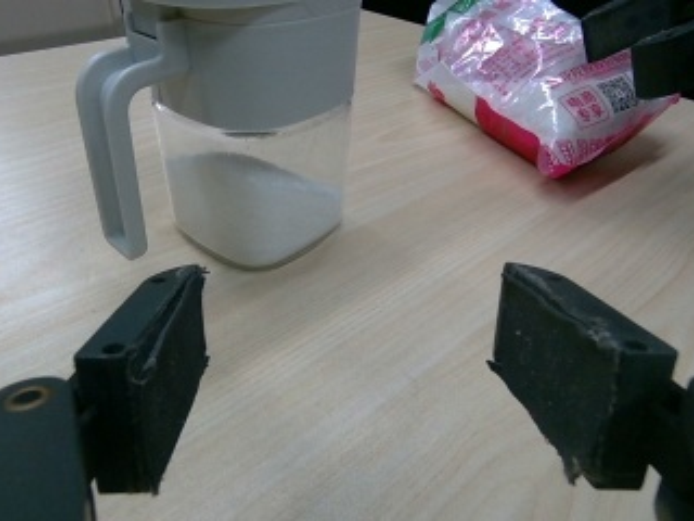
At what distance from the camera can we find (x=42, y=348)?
167mm

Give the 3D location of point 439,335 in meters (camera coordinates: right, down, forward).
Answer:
(0.036, 0.030, 0.189)

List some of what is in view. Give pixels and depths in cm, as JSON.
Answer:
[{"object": "jar", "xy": [250, 140], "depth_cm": 16.8}]

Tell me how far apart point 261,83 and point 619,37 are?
208 mm

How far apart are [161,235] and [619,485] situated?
0.206 m

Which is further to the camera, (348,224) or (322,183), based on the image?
(348,224)

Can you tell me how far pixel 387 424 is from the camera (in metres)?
0.156

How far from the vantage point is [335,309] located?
195mm

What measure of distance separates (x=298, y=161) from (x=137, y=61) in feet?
0.215

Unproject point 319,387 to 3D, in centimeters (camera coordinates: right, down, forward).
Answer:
(-1.0, 4.5, 16.5)

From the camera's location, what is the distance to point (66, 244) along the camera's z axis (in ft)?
0.703

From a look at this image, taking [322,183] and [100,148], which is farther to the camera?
[322,183]

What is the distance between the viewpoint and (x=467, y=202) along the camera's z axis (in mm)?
268

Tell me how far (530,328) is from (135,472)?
2.77 inches

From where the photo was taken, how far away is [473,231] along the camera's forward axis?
0.808ft

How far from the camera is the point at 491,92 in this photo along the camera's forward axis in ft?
1.043

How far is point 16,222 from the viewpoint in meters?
0.224

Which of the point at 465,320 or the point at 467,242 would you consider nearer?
the point at 465,320
